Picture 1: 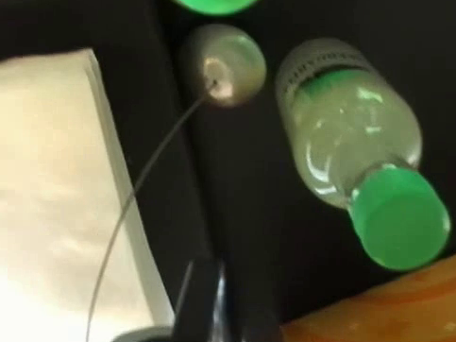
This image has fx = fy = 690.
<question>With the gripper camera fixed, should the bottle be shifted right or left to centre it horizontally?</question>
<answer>Left.</answer>
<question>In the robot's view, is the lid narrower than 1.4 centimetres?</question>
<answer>No.</answer>
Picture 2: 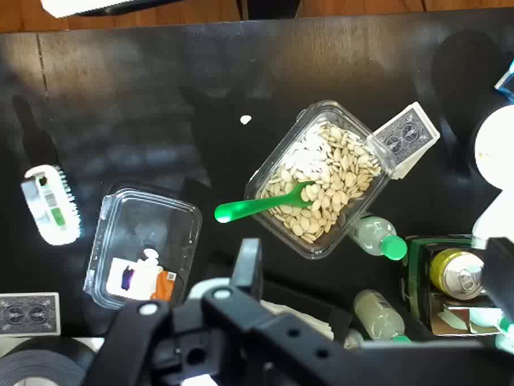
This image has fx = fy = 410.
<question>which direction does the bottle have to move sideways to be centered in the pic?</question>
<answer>Left.</answer>
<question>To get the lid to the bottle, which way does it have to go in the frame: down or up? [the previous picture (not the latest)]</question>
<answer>Up.</answer>
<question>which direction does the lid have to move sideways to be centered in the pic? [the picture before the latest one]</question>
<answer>Left.</answer>
